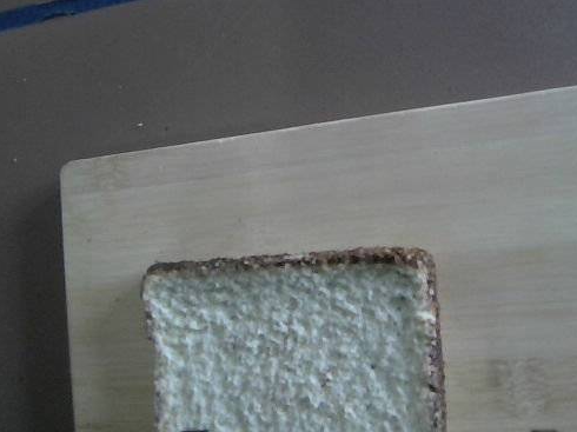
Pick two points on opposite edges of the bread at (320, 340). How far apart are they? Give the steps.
True span ≈ 10.6 cm
Opposite edges: (153, 340), (439, 340)
Span in the image = 439 - 153 = 286 px
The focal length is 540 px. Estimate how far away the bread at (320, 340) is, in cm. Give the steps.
Depth = focal length · true span / span in the image = 540 · 10.6 / 286 = 20.0 cm
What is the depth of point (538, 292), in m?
0.192
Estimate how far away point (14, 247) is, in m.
0.257
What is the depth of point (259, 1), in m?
0.241
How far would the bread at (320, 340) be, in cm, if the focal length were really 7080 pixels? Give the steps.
Depth = focal length · true span / span in the image = 7080 · 10.6 / 286 = 262.4 cm
